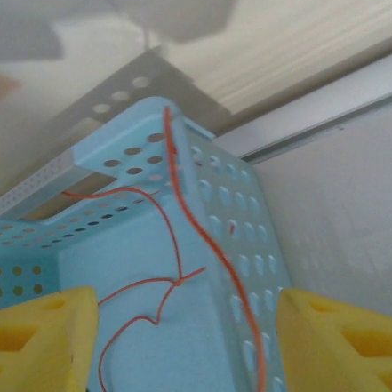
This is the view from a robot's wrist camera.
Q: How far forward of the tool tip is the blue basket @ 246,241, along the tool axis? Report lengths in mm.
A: 52
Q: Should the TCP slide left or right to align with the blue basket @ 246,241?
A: right
